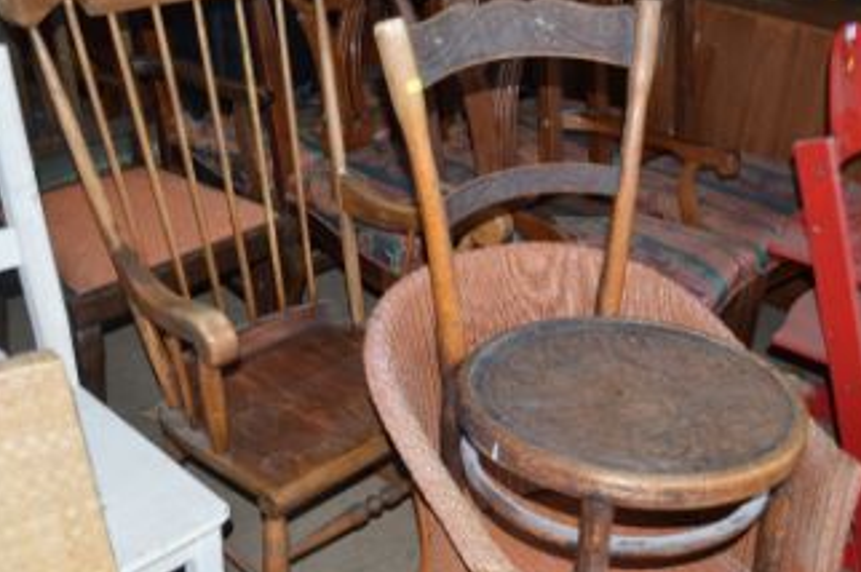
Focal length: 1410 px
- What depth does the camera see the round wooden seat @ (629, 445) at in m? Answer in JSON.
- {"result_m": 1.61}
- Farther one, the spot at pixel (685, 257) or the spot at pixel (14, 399)? Answer in JSON.
- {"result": "spot at pixel (685, 257)"}
- Say the depth of the spot at pixel (306, 439). Measure in m. Answer in JSON.
- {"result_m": 2.07}
- depth of the spot at pixel (659, 458)
Measure in m. Answer in JSON.
- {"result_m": 1.59}
